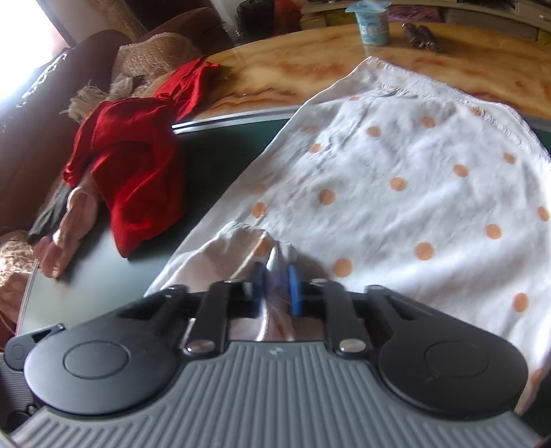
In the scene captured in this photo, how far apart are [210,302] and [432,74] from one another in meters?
0.34

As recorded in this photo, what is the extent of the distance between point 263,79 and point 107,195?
277 mm

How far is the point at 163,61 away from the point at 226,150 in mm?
1045

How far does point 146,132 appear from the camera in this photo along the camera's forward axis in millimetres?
238

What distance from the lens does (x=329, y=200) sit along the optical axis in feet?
0.62

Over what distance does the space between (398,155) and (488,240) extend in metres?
0.10

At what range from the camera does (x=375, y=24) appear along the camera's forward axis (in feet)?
0.93

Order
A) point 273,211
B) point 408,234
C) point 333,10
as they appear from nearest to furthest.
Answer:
point 408,234 → point 273,211 → point 333,10

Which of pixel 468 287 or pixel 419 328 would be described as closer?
pixel 419 328

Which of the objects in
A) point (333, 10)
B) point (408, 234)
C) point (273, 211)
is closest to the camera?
point (408, 234)

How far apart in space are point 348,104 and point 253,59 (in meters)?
0.29

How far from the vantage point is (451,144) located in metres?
0.17

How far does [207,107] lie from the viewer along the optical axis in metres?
0.38

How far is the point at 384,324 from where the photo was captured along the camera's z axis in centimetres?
6.7

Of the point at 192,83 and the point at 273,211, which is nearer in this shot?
the point at 273,211

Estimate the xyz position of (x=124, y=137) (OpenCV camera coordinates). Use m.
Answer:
(-0.170, -0.086, 0.245)

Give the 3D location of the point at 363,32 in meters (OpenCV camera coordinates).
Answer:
(0.135, -0.280, 0.310)

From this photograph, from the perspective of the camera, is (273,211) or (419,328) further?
(273,211)

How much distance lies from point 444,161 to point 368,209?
7.6 cm

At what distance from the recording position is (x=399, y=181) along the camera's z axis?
17.6cm

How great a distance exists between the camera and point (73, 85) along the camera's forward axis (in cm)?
98.8

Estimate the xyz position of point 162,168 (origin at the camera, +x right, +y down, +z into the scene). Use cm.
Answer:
(-11.2, -4.5, 23.5)

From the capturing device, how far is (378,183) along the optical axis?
0.18 metres
